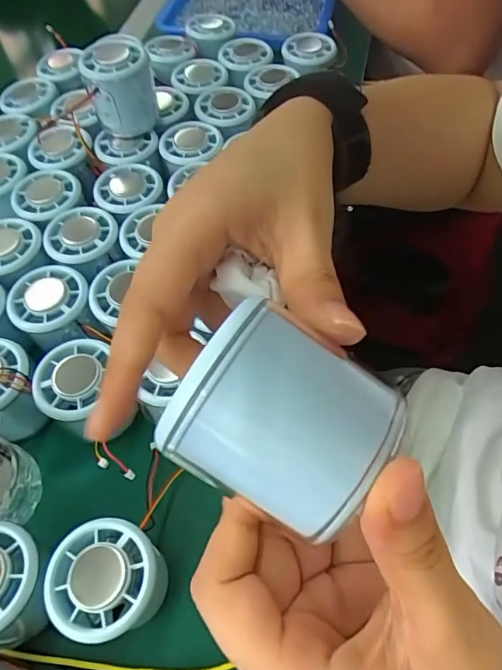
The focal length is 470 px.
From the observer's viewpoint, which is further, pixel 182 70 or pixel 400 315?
pixel 400 315

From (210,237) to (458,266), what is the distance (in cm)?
103.8

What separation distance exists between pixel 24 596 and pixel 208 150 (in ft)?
1.153

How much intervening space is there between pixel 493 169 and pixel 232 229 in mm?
238

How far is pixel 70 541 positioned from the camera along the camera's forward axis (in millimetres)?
253

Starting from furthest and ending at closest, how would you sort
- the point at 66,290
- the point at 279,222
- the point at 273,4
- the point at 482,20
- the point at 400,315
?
the point at 400,315
the point at 273,4
the point at 482,20
the point at 66,290
the point at 279,222

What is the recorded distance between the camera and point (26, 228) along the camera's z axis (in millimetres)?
372

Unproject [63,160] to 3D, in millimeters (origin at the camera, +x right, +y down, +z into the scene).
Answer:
(-165, -153, 409)

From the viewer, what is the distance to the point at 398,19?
1.817ft

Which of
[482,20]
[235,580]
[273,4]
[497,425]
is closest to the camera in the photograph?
[235,580]

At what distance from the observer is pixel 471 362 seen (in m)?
1.151

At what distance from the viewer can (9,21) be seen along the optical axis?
4.634ft

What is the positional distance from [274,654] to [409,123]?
273 millimetres

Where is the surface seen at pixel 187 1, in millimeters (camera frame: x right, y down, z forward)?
(-87, -457, 639)

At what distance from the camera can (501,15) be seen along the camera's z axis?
0.466m

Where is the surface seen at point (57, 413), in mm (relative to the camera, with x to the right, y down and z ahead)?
(-121, 49, 289)

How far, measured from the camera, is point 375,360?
1.154 m

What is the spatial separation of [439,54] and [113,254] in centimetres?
43.8

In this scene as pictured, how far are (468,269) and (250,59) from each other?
0.796 meters

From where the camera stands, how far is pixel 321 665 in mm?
130

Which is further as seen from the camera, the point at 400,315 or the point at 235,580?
the point at 400,315

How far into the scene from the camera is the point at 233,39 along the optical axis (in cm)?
49.2

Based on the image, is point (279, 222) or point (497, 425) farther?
point (497, 425)
